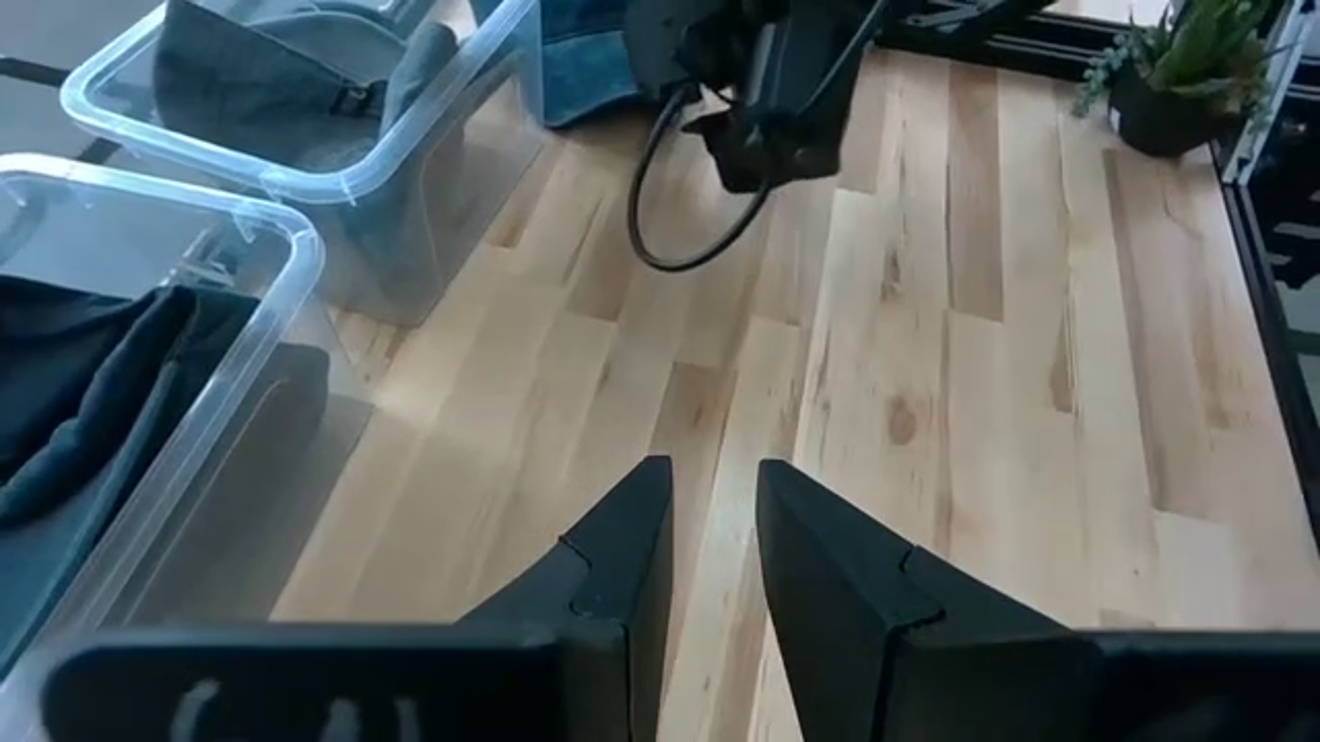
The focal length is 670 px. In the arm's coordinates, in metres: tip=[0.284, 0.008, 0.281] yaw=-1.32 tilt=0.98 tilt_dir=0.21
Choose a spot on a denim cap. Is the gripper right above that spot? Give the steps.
Denim cap: pixel (285, 89)
Where the gripper would land: (658, 740)
Offset right in the picture ≈ -0.244 m
Offset up in the picture ≈ 0.344 m
Picture right, in the arm's axes = (cos(yaw), sin(yaw)) = (cos(-1.32), sin(-1.32)) = (0.248, -0.969)
Picture up, in the arm's axes = (-sin(yaw), cos(yaw)) = (0.969, 0.248)
Move = offset right * picture right + offset up * picture up = -0.244 * (0.248, -0.969) + 0.344 * (0.969, 0.248) = (0.273, 0.322) m
Target = tip + move = (0.284, 0.008) + (0.273, 0.322) = (0.557, 0.330) m
Distance to move = sqrt(0.273^2 + 0.322^2) = 0.422 m
Lined up (within 0.02 m)? 0.422 >= 0.02, so no
